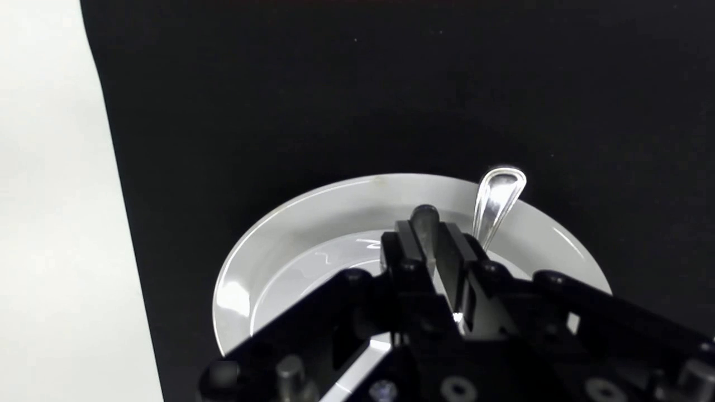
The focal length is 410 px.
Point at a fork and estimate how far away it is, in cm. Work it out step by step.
Location: (500, 192)
Endpoints: (477, 194), (507, 213)
Apparent size = √((507 − 477)² + (213 − 194)²) = 36 px
Actual size ≈ 1.7 cm
Distance = focal length × actual size / apparent size = 410 × 1.7 / 36 = 19.4 cm
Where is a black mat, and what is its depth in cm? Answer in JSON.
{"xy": [279, 100], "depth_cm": 21.3}
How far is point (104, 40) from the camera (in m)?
0.21
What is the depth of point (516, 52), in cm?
18.8
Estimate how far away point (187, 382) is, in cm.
34.5
